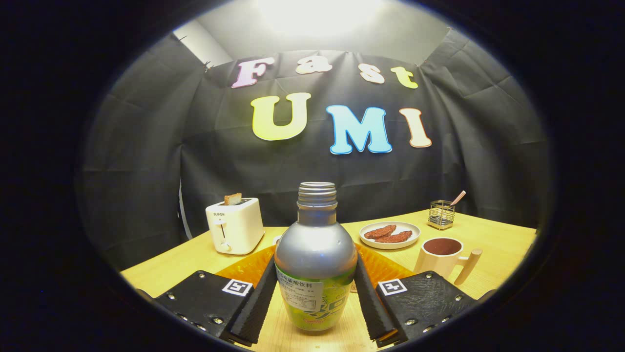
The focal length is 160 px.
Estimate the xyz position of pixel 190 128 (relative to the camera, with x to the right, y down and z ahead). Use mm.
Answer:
(-735, -354, 656)

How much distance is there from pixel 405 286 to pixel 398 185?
0.752 m

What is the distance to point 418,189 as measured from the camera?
0.732m

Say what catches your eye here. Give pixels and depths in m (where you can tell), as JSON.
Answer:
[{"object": "cream cup", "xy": [442, 259]}, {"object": "silver bottle", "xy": [315, 254], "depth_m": 0.091}, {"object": "white toaster", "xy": [235, 227], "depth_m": 0.354}, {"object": "wooden table", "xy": [493, 234]}, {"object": "orange coaster", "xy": [244, 271], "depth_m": 0.087}, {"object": "white plate", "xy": [389, 235], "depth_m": 0.447}]

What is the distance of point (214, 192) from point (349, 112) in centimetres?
81.3

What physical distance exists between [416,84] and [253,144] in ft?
3.939

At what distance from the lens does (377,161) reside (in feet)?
2.355

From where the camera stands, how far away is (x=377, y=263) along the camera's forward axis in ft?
0.322

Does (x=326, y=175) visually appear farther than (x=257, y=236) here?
Yes

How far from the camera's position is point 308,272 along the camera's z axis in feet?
0.284

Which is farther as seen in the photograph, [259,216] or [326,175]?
[326,175]

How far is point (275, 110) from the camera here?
27.53 inches

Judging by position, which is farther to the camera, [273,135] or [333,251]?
[273,135]

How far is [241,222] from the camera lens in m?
0.368

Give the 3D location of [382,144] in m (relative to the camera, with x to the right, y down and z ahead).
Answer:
(0.318, -0.213, 0.723)

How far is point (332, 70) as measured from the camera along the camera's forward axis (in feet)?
2.411

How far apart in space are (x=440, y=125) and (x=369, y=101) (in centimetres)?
53.9

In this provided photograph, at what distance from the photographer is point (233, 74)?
0.692m
